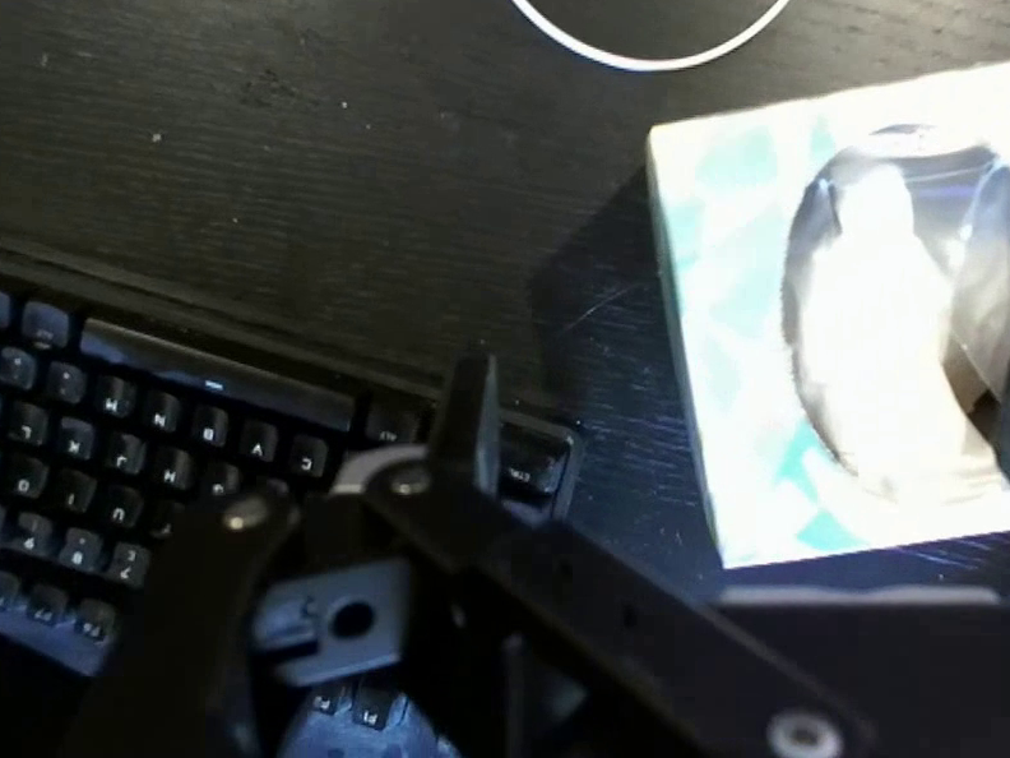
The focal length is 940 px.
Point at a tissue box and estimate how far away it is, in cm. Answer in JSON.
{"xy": [858, 281], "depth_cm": 23.8}
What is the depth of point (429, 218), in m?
0.362
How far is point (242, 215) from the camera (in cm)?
36.8
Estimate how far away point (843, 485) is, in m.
0.226
